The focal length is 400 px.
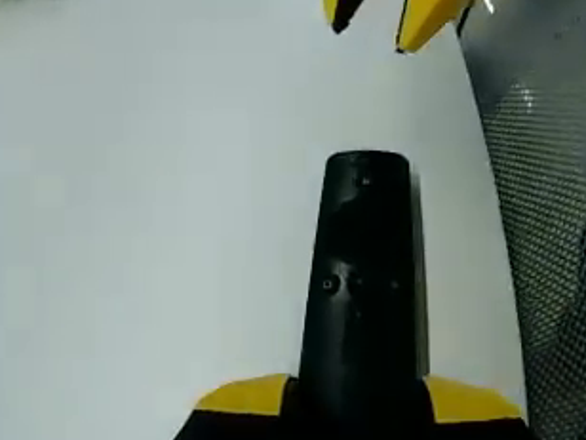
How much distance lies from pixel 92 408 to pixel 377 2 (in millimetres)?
334

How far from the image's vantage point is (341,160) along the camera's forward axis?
17.0 centimetres

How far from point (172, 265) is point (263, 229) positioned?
4.5 cm

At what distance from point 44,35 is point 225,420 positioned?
1.347ft

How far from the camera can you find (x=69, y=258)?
182 millimetres

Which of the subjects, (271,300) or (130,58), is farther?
(130,58)

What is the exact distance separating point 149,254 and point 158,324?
0.035m

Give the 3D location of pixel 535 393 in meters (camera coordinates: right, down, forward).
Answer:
(0.095, 0.075, 0.133)

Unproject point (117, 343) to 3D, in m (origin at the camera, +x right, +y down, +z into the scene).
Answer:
(-0.077, 0.054, 0.157)

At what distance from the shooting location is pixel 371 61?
24.4cm

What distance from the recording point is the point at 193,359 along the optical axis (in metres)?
0.152

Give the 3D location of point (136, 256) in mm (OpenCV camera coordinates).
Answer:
(-75, 18, 180)

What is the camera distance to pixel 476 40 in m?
0.232

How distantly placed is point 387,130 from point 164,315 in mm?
146

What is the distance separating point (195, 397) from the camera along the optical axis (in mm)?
144

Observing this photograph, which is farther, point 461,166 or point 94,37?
point 94,37

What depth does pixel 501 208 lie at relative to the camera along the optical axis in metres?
0.180

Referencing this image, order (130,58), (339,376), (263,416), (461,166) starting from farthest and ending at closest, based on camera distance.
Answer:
(130,58)
(461,166)
(339,376)
(263,416)

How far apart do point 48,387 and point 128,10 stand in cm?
32.6

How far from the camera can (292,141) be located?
0.691 ft

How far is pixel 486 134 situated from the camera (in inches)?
8.08

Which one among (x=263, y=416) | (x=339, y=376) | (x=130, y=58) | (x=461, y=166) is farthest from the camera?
(x=130, y=58)

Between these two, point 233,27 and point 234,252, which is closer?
point 234,252
